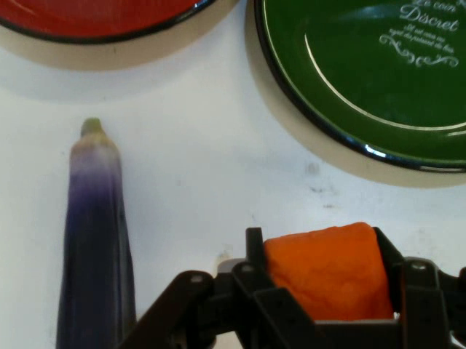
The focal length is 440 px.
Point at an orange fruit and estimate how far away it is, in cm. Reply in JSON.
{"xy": [328, 273], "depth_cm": 15.0}
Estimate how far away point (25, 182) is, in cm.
29.9
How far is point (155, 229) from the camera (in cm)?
28.8
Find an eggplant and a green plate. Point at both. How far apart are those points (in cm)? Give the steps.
Eggplant: at (95, 240), depth ~ 26.6 cm
Green plate: at (349, 94), depth ~ 29.5 cm
Difference in the image plane ~ 18.6 cm
Depth difference = 29.5 - 26.6 = 2.9 cm
Straight-line distance = sqrt(difference in the image plane**2 + depth difference**2) = sqrt(18.6**2 + 2.9**2) = 18.8 cm
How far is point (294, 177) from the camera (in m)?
0.29
